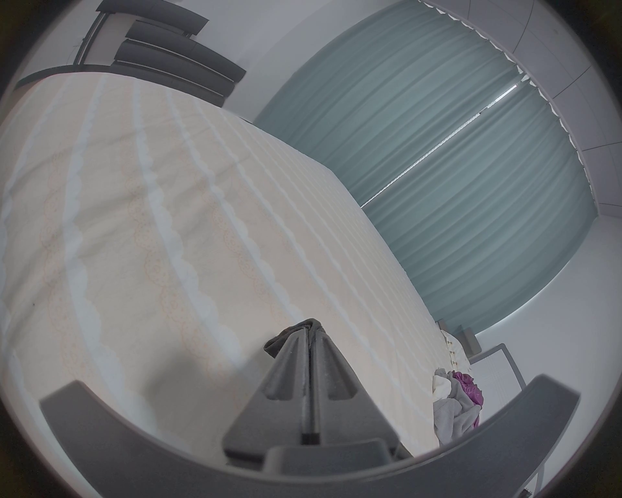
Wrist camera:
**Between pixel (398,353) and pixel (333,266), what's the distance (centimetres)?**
23.4 cm

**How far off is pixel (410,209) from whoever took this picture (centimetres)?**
123.3 cm

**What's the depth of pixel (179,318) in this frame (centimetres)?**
9.0 cm

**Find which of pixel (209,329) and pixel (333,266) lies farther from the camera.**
pixel (333,266)

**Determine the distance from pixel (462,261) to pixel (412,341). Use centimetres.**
121.8 cm

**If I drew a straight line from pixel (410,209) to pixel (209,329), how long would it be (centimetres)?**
148.6 cm

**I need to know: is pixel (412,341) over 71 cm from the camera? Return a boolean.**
false

